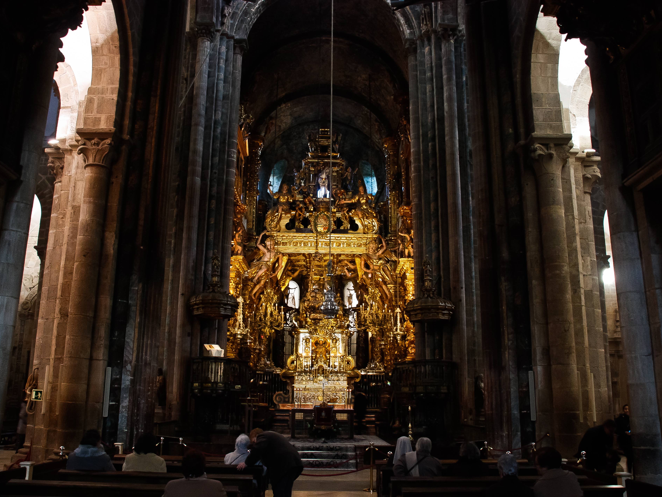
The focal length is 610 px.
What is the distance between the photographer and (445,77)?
659 inches

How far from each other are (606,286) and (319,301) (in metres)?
10.1

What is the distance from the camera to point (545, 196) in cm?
971

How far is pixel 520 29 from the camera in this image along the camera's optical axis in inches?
400

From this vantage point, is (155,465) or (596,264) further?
(596,264)

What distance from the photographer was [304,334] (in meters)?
23.4

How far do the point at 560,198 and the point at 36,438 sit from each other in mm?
8908

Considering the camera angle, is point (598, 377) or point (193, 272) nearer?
point (598, 377)

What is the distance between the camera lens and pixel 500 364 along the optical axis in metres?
10.0

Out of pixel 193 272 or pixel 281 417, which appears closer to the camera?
pixel 193 272

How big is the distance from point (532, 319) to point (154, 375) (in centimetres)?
626

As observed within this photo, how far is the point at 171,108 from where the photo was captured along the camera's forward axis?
414 inches

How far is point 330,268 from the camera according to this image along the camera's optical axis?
64.4 feet

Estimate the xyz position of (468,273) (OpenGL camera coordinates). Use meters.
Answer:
(3.41, -0.61, -15.05)

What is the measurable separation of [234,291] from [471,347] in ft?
33.6

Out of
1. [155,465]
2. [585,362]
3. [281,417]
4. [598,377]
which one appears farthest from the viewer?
[281,417]

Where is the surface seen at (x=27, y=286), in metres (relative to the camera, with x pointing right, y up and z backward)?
(-10.78, -1.36, -21.47)

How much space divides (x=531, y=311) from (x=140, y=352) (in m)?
6.30

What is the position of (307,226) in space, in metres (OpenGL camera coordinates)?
(-0.97, 0.89, -24.96)

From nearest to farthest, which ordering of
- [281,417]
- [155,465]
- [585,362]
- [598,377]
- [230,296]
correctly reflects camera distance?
[155,465] → [585,362] → [598,377] → [230,296] → [281,417]

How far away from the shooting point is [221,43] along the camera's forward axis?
714 inches

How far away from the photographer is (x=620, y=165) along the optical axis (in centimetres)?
712

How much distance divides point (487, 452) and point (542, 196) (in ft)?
13.5
